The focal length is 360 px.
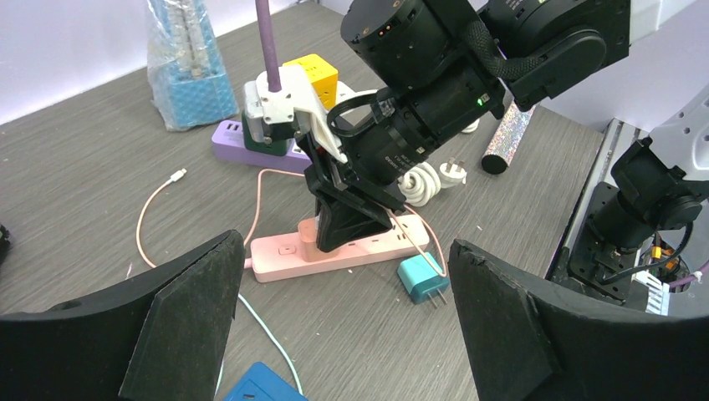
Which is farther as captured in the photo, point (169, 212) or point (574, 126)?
point (574, 126)

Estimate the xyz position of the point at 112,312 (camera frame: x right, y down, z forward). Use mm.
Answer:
(-46, 21, 69)

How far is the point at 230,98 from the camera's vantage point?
545mm

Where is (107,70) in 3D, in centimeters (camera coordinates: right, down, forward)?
(-41.2, -21.9, 59.7)

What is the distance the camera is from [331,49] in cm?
72.9

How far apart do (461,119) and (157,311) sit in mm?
228

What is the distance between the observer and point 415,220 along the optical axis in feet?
1.444

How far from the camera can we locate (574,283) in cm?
44.0

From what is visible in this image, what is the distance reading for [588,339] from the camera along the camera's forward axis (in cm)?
6.3

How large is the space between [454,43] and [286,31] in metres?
0.632

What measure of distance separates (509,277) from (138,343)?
0.091 metres

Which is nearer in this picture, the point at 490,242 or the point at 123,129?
the point at 490,242

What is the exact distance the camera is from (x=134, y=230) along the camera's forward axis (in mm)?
420

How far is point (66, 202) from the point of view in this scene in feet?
1.421

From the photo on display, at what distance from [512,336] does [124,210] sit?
46.9 centimetres

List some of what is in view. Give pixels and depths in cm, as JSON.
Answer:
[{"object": "purple strip", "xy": [230, 143], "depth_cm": 48.4}, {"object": "teal charger", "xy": [423, 279], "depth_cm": 39.1}]

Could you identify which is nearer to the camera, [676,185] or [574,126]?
[676,185]

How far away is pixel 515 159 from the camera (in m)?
0.579
